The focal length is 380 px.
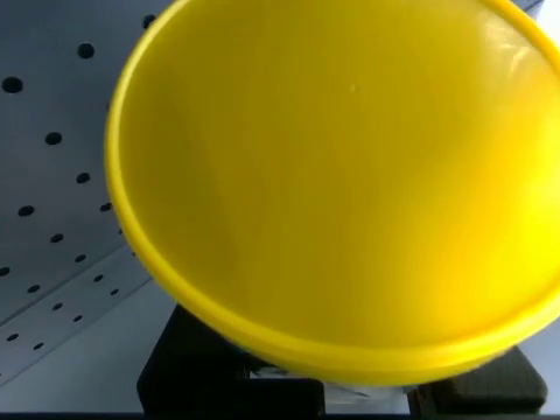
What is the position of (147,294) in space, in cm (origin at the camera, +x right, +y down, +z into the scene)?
(-9.1, 5.8, 26.4)

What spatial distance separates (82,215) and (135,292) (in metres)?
0.096

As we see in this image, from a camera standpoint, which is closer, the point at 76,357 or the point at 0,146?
the point at 0,146

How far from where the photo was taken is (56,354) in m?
0.245

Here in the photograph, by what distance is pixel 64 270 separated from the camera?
0.205m

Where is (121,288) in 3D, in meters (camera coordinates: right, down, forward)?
(-0.102, 0.051, 0.250)

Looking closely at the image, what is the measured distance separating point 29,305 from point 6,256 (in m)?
0.047

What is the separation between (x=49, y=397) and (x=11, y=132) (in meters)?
0.175

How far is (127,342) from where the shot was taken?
9.77 inches

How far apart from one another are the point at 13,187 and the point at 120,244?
0.250 feet

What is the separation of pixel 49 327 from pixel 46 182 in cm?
11.3

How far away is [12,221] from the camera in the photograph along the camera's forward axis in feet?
0.531

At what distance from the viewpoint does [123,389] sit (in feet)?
0.766

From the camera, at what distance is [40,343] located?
0.768 ft

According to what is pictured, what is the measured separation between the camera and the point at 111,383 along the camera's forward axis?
23.5 centimetres

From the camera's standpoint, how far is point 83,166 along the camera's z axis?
6.57 inches

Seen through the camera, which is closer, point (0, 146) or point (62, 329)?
point (0, 146)

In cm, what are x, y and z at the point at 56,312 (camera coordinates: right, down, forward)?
(-12.9, 5.9, 22.5)

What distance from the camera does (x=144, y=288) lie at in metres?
0.267
